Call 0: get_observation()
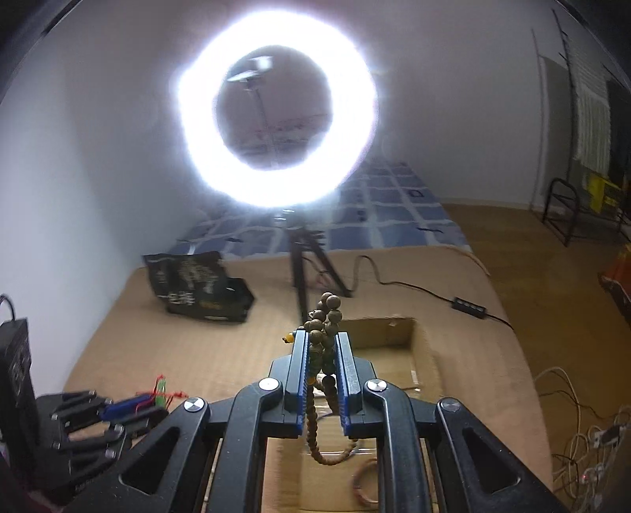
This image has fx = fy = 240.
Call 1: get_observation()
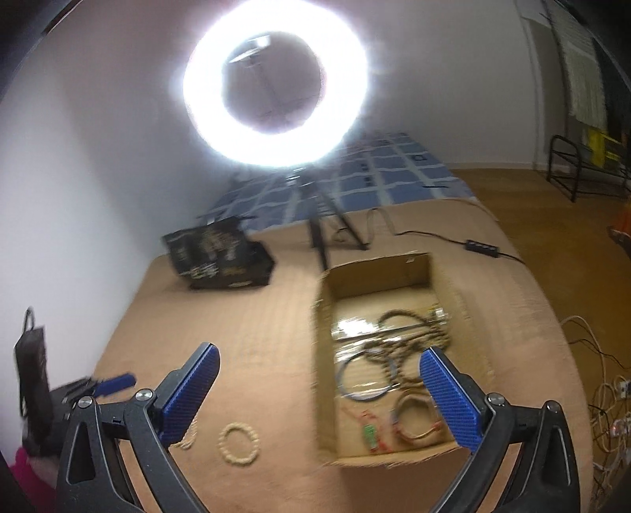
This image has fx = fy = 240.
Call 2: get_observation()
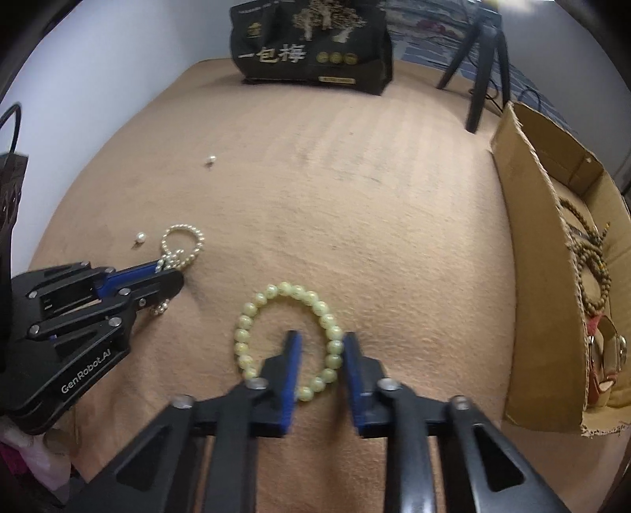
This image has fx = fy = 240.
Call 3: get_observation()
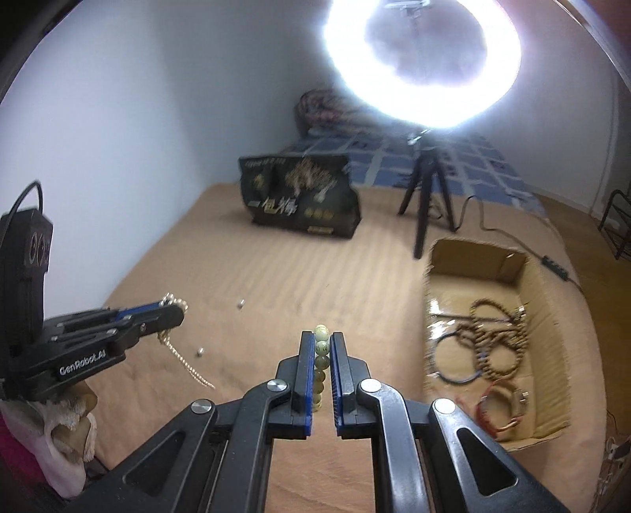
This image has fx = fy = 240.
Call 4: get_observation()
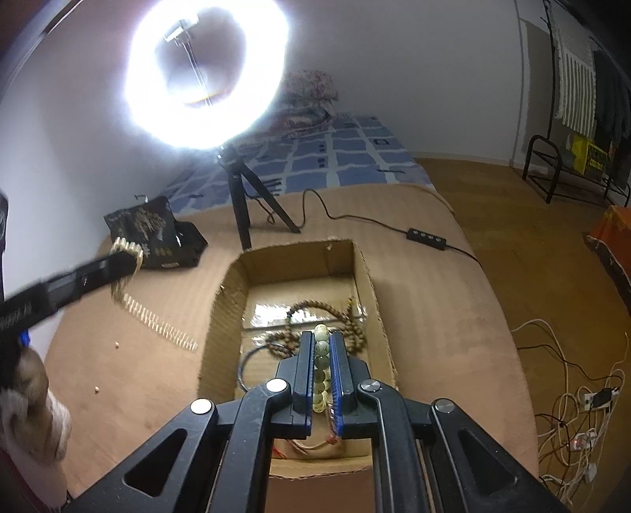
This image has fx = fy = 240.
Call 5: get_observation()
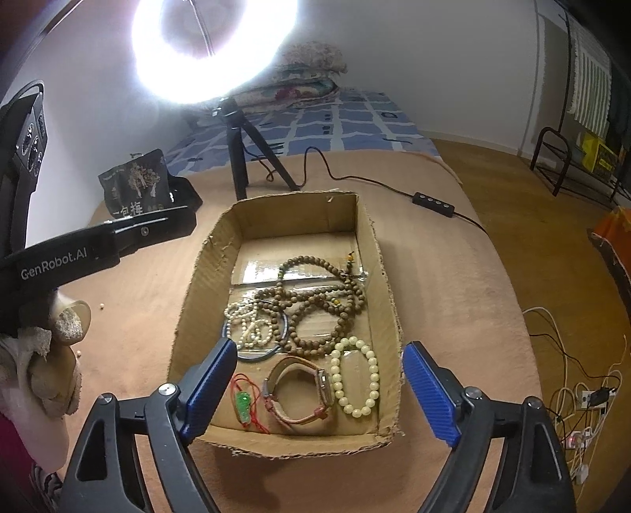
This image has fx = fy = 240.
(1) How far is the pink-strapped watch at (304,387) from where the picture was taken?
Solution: Its depth is about 19.7 cm.
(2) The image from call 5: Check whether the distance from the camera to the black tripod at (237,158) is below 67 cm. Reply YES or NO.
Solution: YES
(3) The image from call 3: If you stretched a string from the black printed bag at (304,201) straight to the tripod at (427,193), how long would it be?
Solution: Around 21.3 cm.
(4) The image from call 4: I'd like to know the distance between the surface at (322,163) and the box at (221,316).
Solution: My estimate is 60.7 cm.
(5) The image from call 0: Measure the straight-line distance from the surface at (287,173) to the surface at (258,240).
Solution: They're about 43.7 cm apart.
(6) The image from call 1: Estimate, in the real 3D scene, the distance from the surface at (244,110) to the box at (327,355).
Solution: Looks like 37.4 cm.
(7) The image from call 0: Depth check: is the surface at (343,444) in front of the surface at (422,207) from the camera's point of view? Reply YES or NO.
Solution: YES
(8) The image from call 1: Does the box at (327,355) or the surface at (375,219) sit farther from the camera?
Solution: The surface at (375,219) is the farther one.
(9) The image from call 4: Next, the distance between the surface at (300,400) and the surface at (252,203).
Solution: About 54.7 cm.
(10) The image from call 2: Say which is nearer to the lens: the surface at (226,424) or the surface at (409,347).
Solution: It's the surface at (226,424).
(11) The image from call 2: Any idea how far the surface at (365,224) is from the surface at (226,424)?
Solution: Approximately 13.2 cm.
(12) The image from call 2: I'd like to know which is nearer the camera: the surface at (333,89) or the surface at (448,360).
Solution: It's the surface at (448,360).
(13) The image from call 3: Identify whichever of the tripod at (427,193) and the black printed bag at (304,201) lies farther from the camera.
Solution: The black printed bag sits farther back.
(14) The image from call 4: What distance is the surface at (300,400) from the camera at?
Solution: The surface at (300,400) sits about 7.6 cm away.
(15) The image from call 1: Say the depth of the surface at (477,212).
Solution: 47.2 cm from the camera.
